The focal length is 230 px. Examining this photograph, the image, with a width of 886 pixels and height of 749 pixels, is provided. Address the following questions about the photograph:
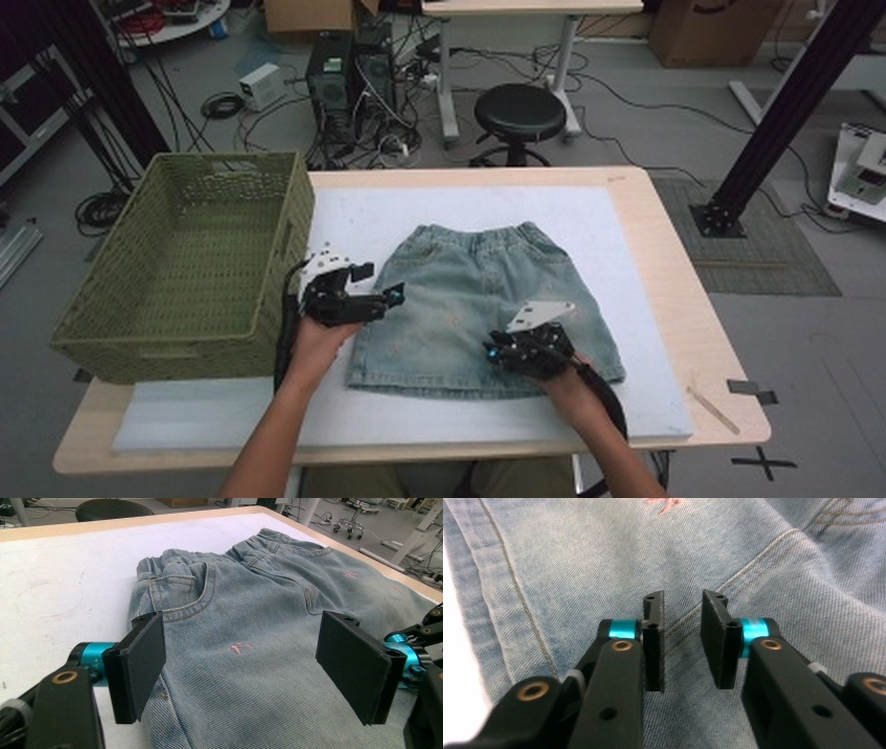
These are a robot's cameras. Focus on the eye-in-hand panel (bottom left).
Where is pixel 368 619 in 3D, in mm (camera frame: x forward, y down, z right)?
(231, -5, 150)

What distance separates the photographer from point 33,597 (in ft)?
0.661

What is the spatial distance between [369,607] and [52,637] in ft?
0.981

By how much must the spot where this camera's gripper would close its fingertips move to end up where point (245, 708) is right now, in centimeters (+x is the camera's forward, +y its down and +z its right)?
(3.4, 4.8, 0.6)

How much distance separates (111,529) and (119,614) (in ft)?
0.611

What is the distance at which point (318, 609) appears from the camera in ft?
0.792

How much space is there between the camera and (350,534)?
2.825m

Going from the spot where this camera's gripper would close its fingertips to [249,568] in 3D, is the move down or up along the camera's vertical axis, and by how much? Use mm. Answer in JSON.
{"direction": "up", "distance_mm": 70}

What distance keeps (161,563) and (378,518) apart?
463.7 centimetres

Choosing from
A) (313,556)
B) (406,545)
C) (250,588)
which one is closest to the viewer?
(250,588)

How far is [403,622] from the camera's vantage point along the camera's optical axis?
24.5cm

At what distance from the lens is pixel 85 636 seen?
183 millimetres

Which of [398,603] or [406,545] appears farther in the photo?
[406,545]

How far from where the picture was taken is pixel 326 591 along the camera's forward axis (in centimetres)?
26.0

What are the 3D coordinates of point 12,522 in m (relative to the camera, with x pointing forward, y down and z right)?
(1.474, -0.657, -1.361)

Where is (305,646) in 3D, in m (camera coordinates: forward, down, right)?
(0.192, 0.020, 0.071)

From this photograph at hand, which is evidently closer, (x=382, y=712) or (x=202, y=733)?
(x=382, y=712)

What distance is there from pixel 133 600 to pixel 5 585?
12.2cm

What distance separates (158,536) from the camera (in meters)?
0.335

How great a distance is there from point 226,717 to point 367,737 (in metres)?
0.108

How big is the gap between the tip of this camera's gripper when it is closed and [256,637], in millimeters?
81

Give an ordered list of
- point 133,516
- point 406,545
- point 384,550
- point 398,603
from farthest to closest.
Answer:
point 384,550, point 406,545, point 133,516, point 398,603

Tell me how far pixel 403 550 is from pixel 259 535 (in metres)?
2.646

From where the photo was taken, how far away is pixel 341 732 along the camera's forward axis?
156 millimetres

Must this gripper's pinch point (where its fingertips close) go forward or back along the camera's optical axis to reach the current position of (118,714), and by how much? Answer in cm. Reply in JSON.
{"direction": "back", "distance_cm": 4.4}

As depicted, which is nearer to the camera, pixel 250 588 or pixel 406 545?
pixel 250 588

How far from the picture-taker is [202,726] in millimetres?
134
